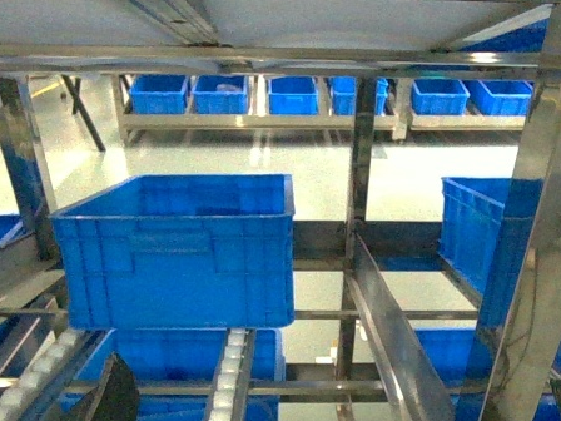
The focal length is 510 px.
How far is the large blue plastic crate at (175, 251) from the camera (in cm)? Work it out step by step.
Physical size ≈ 30.2 cm
Opposite edges: (62, 253), (292, 250)
Size in the image = √((292 - 62)² + (253 - 250)²) = 230 px
Distance = focal length · physical size / size in the image = 510 · 30.2 / 230 = 67.0 cm
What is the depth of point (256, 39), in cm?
40.9
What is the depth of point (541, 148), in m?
0.260
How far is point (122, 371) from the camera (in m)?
0.103
